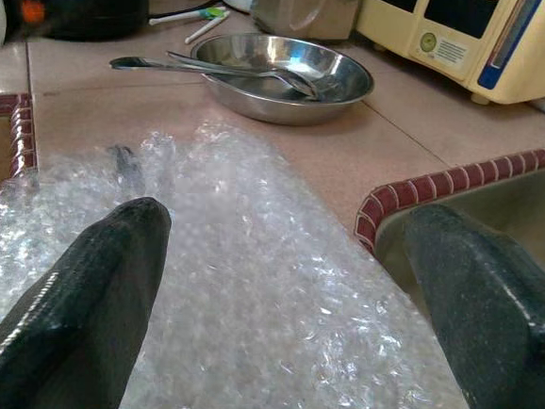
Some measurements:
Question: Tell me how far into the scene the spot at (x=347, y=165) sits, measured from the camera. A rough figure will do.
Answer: 11 inches

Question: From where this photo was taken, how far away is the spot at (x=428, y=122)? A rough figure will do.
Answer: 14 inches

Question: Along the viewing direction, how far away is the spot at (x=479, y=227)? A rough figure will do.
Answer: 3 inches

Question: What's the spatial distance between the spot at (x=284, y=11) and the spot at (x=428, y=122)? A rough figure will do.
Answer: 9 inches

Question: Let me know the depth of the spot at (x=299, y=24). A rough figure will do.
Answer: 18 inches

